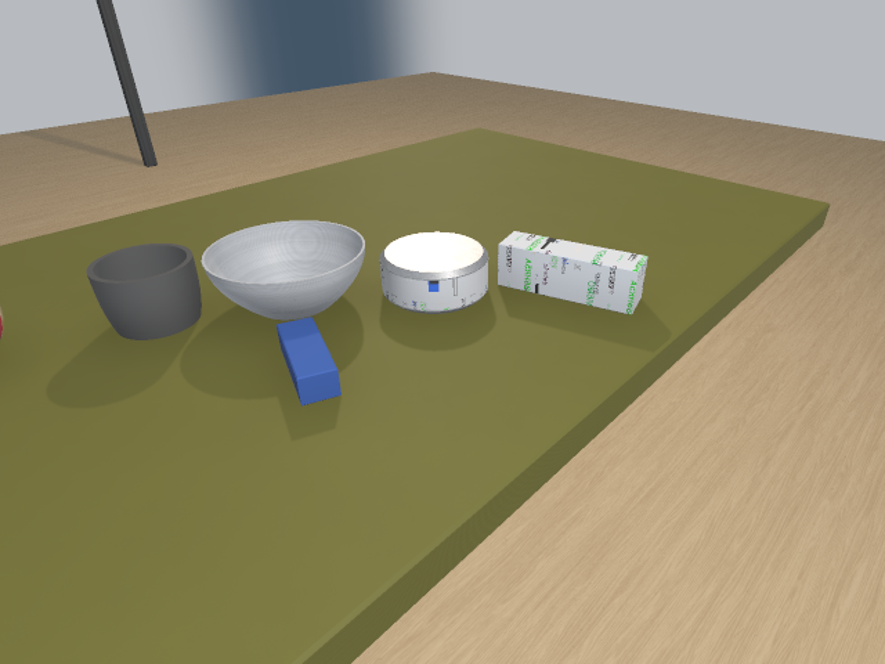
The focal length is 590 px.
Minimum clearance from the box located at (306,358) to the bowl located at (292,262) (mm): 15
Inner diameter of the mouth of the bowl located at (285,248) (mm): 113
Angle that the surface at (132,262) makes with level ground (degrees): 89
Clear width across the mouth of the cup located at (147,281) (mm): 58
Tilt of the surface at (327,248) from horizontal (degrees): 59
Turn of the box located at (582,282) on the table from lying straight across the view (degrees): 29
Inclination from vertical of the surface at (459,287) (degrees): 0
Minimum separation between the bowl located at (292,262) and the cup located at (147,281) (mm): 6
